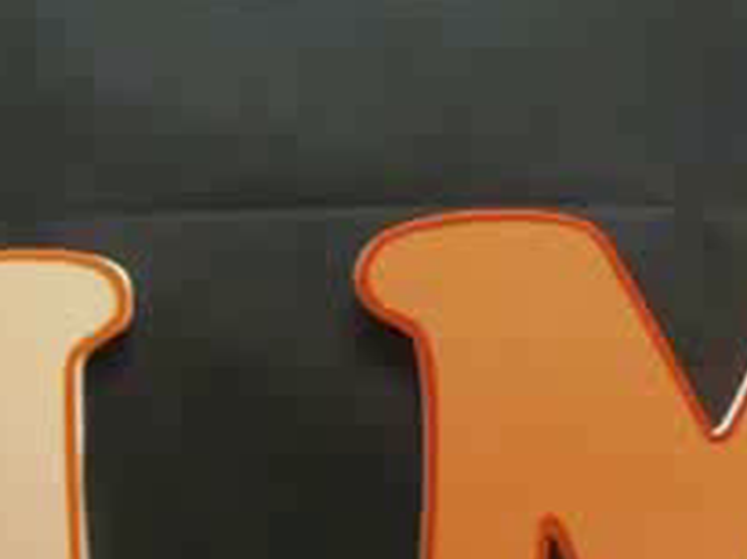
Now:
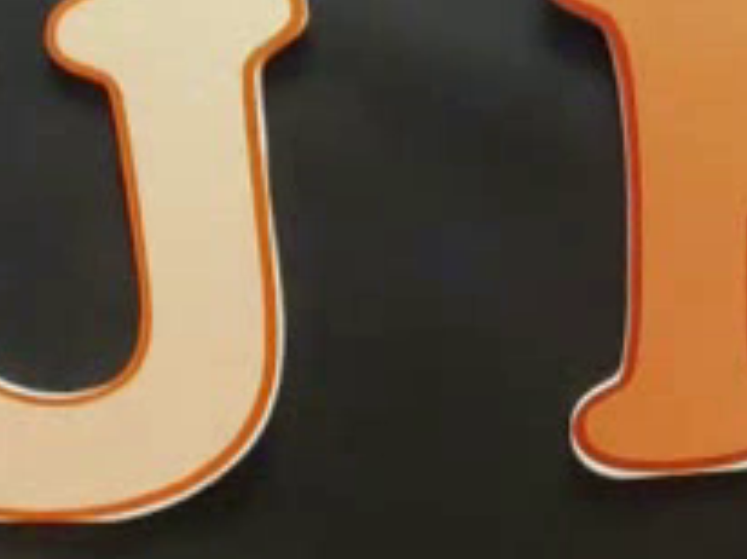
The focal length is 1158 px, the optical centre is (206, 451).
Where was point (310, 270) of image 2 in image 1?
[117, 555]
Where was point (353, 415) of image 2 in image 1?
out of view
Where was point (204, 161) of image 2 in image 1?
[24, 447]
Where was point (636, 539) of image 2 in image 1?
out of view
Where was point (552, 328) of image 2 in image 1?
out of view
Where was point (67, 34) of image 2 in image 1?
out of view
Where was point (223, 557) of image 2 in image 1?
out of view
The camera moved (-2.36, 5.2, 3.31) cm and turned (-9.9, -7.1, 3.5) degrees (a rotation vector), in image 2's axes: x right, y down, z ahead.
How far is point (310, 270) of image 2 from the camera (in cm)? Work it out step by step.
Match in image 1: (117, 555)
Lens distortion: too large to triangulate
Estimated depth ≈ 53.0 cm
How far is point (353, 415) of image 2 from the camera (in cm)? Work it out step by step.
Match in image 1: out of view, so can't triangulate
Estimated depth ≈ 53.9 cm
